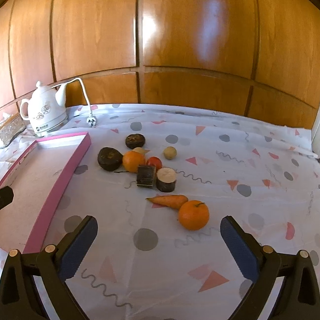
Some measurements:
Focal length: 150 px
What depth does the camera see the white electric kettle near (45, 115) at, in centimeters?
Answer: 38.2 centimeters from the camera.
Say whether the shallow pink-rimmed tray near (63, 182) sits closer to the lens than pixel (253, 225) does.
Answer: no
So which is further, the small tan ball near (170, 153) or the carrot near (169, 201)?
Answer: The small tan ball is more distant.
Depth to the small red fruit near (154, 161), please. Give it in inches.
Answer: The camera is 10.0 inches from the small red fruit near (154, 161).
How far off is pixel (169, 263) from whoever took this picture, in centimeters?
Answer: I'd say 13.9 centimeters.
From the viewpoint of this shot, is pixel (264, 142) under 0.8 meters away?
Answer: yes
